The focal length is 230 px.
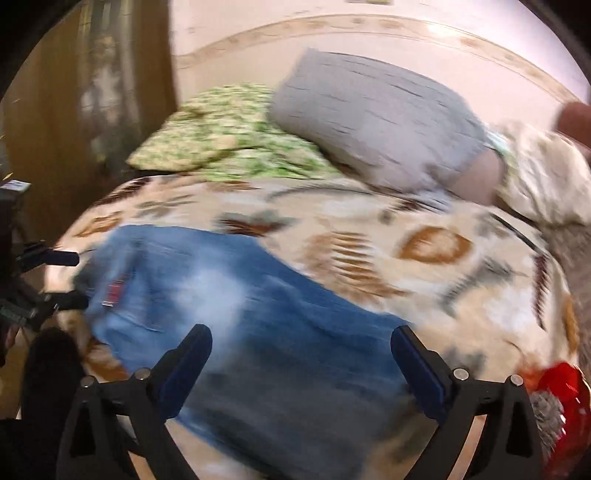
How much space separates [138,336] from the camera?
18.9 centimetres

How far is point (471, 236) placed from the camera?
13.56 inches

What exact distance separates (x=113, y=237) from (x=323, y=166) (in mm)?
462

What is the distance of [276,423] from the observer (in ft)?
0.469

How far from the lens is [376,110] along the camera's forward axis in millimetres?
410

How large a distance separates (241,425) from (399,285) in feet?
0.787

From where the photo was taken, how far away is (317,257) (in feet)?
1.039

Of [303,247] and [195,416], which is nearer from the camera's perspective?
[195,416]

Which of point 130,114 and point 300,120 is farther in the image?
point 130,114

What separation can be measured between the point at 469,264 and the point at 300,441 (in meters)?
0.344

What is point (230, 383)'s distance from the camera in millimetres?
168

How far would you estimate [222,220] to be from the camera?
391 mm

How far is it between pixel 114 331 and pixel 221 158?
0.484 meters

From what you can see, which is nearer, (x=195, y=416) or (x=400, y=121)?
(x=195, y=416)

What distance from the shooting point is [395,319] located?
18.0 centimetres

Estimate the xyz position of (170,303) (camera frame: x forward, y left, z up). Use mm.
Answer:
(217, 140, -47)

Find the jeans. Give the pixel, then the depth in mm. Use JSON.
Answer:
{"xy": [236, 318], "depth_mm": 221}

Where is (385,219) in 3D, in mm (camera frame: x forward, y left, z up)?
(380, -153, 73)
